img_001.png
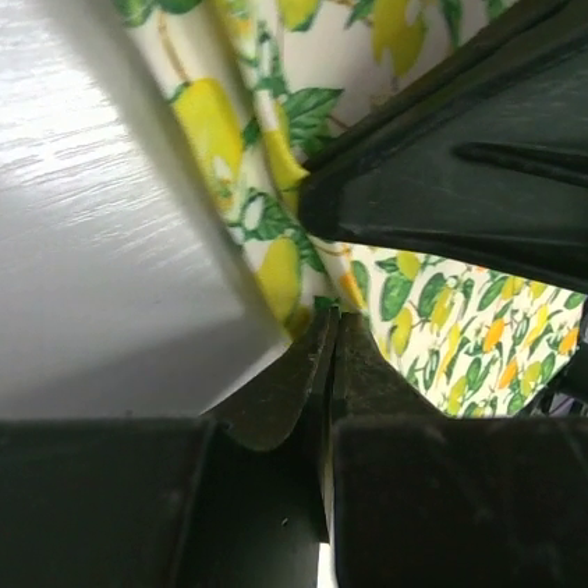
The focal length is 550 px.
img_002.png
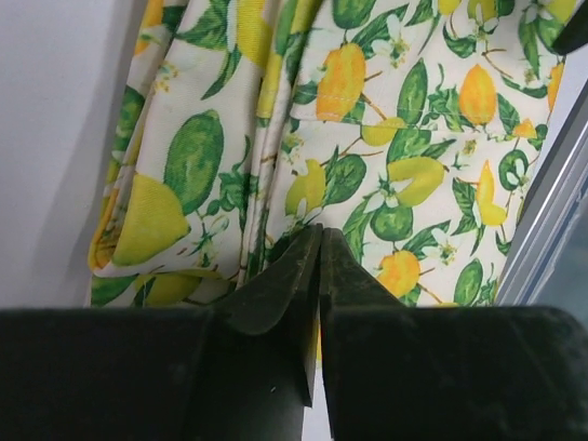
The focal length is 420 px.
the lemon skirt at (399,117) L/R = right
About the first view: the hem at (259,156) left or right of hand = left
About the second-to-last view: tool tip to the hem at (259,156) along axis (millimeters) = 6
